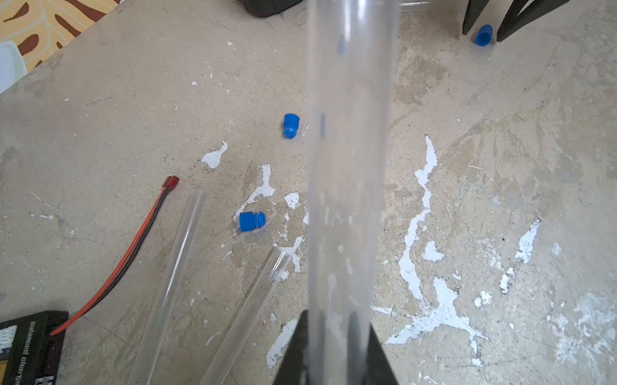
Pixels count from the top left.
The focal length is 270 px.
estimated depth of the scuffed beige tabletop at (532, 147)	23.1 centimetres.
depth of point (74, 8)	41.1 centimetres.
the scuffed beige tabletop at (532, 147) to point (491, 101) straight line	5.9 centimetres.
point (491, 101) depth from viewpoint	25.7 centimetres.
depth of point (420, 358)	19.0 centimetres.
